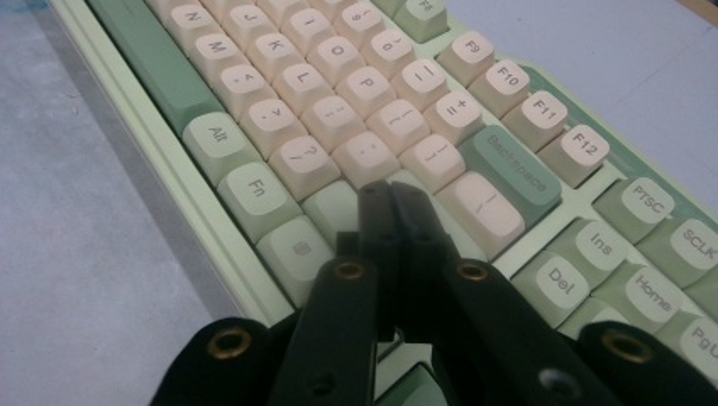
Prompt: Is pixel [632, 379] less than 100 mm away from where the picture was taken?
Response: Yes.

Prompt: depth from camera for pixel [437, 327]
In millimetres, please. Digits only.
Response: 76

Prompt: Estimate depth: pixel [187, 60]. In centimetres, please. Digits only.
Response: 13.3

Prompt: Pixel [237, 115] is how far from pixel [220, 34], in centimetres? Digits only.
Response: 3.8

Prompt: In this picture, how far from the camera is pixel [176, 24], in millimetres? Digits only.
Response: 137

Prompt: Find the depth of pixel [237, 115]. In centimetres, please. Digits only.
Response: 12.6

